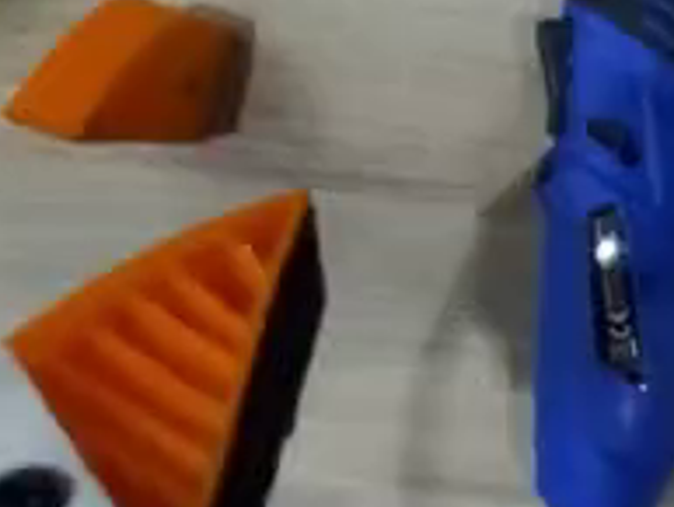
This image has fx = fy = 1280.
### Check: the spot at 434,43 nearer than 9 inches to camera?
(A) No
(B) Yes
A

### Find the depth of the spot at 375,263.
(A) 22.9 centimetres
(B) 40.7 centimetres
B

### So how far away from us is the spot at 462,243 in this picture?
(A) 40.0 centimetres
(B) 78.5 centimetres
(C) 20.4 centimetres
A

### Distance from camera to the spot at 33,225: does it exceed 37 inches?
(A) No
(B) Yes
A

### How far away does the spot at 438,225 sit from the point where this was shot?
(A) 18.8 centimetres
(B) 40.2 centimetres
B

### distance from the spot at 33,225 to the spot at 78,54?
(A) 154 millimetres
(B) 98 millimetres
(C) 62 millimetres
B

